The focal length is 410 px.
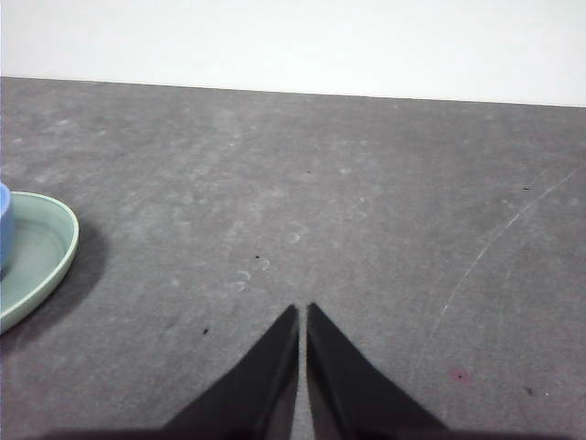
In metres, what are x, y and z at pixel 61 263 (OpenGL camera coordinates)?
(-0.164, -0.031, -0.285)

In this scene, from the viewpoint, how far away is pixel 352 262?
33.3 centimetres

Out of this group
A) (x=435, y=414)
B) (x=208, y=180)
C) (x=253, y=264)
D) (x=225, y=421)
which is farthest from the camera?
(x=208, y=180)

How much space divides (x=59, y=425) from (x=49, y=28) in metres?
0.738

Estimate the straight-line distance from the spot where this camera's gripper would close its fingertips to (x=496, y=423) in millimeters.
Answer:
164

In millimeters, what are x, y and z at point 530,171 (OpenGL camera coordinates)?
(260, 53, -468)

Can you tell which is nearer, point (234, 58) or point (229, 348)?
point (229, 348)

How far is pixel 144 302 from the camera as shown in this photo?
0.295 metres

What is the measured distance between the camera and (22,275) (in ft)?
1.014

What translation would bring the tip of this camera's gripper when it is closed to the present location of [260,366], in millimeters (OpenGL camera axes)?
(-9, -1, 37)

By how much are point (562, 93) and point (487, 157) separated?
262 mm

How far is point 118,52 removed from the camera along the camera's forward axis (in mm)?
725

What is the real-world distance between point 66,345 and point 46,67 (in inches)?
27.44

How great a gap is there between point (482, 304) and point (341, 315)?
0.102m

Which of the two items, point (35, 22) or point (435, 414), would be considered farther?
point (35, 22)

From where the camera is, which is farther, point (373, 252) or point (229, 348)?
point (373, 252)

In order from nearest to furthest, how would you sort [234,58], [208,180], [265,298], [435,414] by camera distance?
[435,414] < [265,298] < [208,180] < [234,58]

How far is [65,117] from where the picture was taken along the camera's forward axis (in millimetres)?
612

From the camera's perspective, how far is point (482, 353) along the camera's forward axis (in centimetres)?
26.0

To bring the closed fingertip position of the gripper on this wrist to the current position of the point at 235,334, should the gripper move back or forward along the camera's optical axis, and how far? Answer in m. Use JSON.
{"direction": "forward", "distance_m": 0.147}

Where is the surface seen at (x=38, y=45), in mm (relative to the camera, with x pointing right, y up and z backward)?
(-468, 311, -740)

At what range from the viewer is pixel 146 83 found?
75.1 cm

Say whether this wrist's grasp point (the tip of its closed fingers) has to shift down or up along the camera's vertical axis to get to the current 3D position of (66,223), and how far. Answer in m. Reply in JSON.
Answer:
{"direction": "up", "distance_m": 0.026}

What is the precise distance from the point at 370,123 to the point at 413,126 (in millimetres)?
60

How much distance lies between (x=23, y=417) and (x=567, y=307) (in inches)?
13.71

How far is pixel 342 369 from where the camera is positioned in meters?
0.084

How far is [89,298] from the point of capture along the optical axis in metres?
0.297
